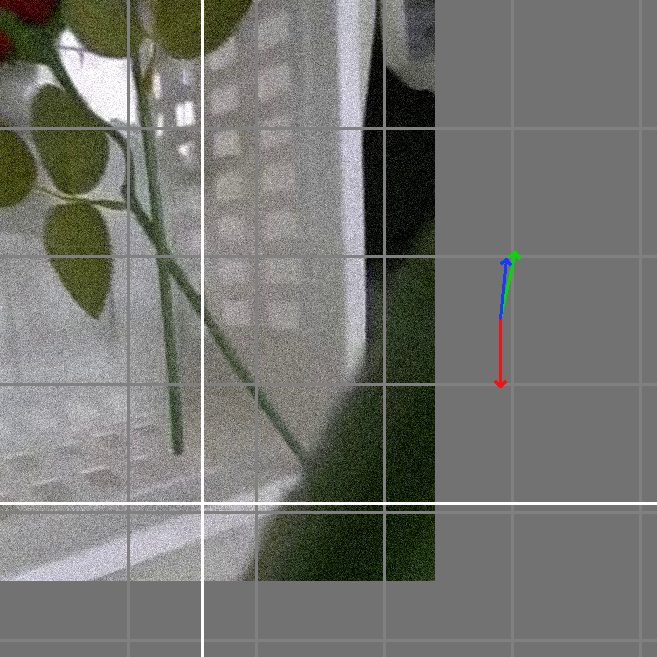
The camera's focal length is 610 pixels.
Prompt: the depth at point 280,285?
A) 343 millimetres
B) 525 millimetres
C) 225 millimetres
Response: A

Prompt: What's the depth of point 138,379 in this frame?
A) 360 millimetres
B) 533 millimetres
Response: A

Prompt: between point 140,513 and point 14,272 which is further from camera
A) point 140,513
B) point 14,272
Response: B

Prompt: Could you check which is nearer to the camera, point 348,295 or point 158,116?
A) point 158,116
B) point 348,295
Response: B

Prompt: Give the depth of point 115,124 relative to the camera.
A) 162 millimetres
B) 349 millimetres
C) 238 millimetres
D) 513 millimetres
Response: B

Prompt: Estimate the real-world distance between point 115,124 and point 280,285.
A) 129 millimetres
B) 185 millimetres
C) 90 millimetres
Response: A

